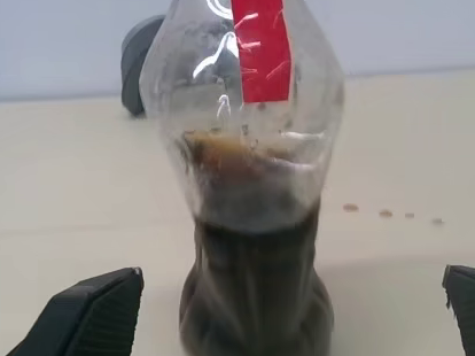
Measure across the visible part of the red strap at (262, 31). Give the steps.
Actual span ≈ 1.2 cm
Opposite edges: (235, 35), (286, 29)
Span in pixels = √((286 - 235)² + (35 - 29)²) = 51 px
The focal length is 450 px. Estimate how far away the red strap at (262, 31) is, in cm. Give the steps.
Depth = focal length · actual span / span in pixels = 450 · 1.2 / 51 = 10.6 cm
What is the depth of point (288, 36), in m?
0.108
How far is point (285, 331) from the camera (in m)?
0.144
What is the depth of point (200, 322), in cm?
15.5
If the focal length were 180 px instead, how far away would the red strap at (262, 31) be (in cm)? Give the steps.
Depth = focal length · actual span / span in pixels = 180 · 1.2 / 51 = 4.2 cm
